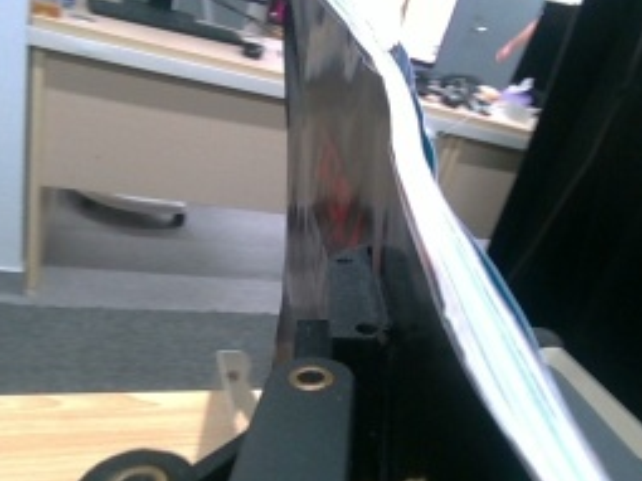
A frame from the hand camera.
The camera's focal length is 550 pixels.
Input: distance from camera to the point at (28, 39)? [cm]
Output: Close to 124.3 cm.
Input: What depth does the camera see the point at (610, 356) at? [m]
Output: Roughly 1.571 m.
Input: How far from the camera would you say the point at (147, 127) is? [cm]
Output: Depth: 144.2 cm.
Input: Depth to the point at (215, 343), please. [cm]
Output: Looks like 158.8 cm.
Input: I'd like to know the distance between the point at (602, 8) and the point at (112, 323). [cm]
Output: The distance is about 155.4 cm.
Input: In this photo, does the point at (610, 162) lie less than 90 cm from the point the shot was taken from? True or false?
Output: False.
